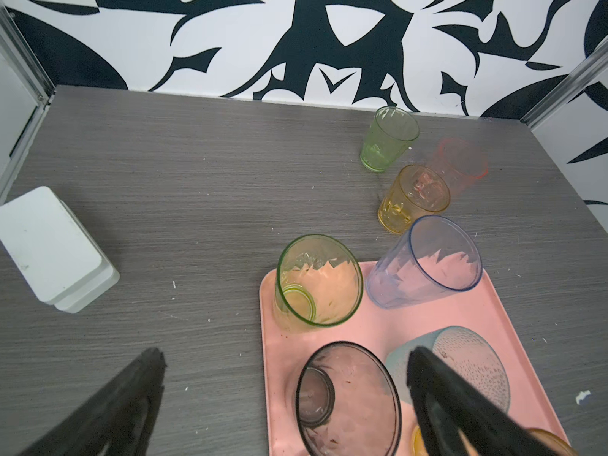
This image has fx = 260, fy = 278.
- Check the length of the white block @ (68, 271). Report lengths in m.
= 0.149
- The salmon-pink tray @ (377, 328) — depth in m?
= 0.367
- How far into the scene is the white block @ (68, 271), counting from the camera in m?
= 0.286
